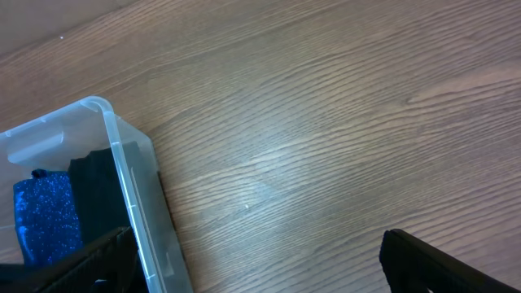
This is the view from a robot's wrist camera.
Prompt: How far left/right must the TCP travel to sit in line with the container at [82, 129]?
Response: left: 25.1 cm

Prompt: Forward gap along the tool axis between gripper tips and the container?
Response: 27.4 cm

